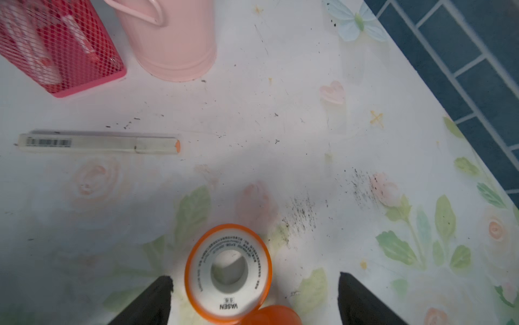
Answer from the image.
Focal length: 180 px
**Question:** Going from the bottom of the image toward the top, which do you get to later: the pink cup or the orange tape roll?
**Answer:** the pink cup

**Question:** To grab the pink cup, should the gripper move toward the left or right side of the image?
**Answer:** left

**Question:** Would a gripper starting at the left edge of the image have less or more risk of hitting the pink cup than one at the right edge?
**Answer:** more

